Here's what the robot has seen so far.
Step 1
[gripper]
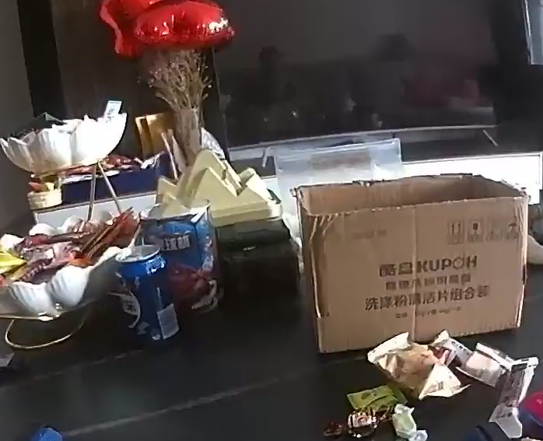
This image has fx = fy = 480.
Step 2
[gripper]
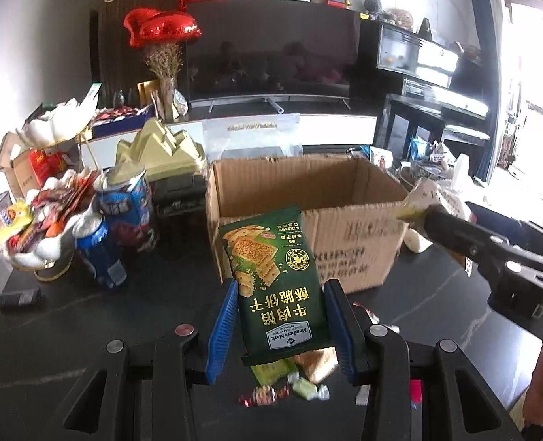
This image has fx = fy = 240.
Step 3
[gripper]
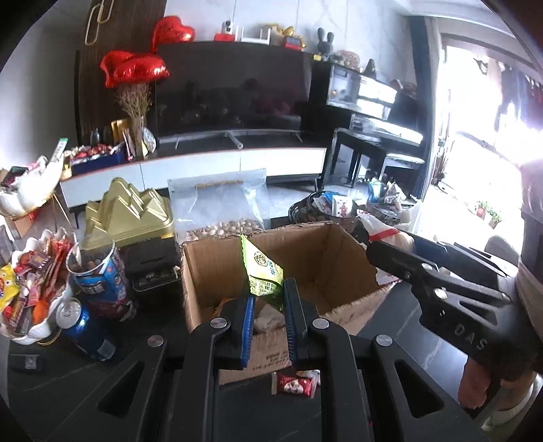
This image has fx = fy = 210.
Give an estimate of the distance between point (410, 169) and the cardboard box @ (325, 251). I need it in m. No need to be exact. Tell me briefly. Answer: approx 2.1 metres
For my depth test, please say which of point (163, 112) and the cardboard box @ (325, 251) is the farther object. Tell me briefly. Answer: Point (163, 112).
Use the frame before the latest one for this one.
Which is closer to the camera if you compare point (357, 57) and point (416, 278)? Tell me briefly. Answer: point (416, 278)
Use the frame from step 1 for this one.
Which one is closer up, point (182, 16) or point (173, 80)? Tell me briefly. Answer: Point (182, 16) is closer to the camera.
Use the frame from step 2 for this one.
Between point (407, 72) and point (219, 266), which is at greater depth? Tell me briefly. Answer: Point (407, 72) is more distant.
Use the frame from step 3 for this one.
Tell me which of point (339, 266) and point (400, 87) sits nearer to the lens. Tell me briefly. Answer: That's point (339, 266).
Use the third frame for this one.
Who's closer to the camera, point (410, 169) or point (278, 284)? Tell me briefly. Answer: Looks like point (278, 284).
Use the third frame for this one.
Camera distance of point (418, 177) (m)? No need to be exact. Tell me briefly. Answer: 1.7 metres, roughly.
